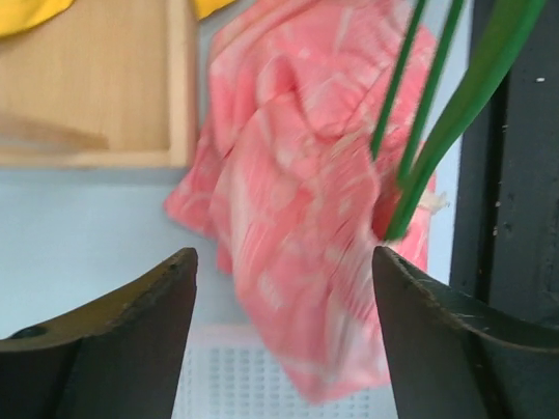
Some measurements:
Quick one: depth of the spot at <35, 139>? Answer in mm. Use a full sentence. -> The camera depth at the spot at <35, 139> is 304 mm.
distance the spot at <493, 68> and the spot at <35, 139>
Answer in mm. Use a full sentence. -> As the crow flies, the spot at <493, 68> to the spot at <35, 139> is 307 mm.
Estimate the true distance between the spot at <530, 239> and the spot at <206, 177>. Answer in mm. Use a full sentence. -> distance from the spot at <530, 239> to the spot at <206, 177> is roughly 333 mm
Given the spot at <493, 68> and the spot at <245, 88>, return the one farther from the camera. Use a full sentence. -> Of the spot at <493, 68> and the spot at <245, 88>, the more distant from the viewpoint is the spot at <245, 88>.
